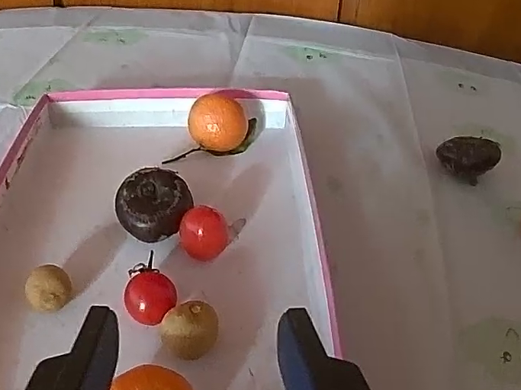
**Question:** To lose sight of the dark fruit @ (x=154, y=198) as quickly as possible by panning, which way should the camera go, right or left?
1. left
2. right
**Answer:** 2

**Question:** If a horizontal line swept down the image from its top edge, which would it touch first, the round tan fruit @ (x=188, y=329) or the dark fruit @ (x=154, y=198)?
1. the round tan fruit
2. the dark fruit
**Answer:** 2

